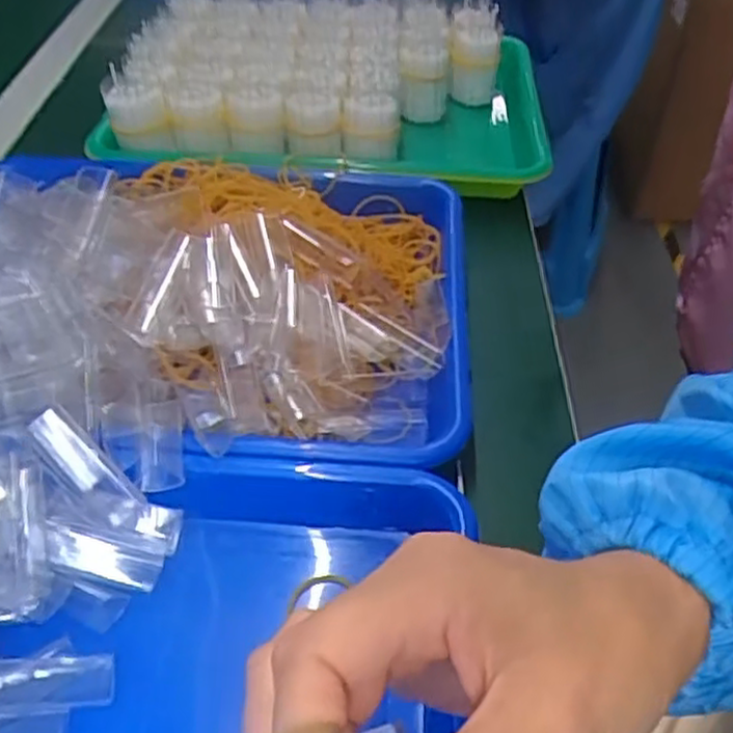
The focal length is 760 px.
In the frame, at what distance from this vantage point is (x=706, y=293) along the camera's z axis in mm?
625

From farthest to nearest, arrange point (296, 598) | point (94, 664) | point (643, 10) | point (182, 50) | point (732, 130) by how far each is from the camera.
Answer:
point (643, 10) → point (732, 130) → point (182, 50) → point (296, 598) → point (94, 664)

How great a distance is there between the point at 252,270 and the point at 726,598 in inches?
11.00

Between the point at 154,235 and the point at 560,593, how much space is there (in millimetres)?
297

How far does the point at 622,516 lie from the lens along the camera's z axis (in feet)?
0.800

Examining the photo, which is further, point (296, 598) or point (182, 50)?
point (182, 50)

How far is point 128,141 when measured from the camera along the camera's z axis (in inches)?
21.37

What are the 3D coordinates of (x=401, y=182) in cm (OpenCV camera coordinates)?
(2.4, -12.8, 52.3)

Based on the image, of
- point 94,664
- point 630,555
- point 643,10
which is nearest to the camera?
point 630,555

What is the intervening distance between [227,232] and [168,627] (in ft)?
0.673

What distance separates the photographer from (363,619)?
0.601 ft

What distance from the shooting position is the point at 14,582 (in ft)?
0.992

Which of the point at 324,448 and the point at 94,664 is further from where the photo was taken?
the point at 324,448

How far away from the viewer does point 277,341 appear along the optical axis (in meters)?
0.396

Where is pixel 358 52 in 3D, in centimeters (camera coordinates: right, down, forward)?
(-0.6, -24.1, 57.7)

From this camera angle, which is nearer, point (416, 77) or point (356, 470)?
point (356, 470)

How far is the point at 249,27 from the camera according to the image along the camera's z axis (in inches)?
23.39

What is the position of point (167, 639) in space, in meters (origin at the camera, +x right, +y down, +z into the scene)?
(-0.079, 0.108, 0.304)

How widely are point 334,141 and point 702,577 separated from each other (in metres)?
0.408

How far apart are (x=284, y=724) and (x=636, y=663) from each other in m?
0.096

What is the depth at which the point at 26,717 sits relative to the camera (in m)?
0.272

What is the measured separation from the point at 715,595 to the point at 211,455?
21.4cm

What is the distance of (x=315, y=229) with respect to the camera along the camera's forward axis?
16.96 inches
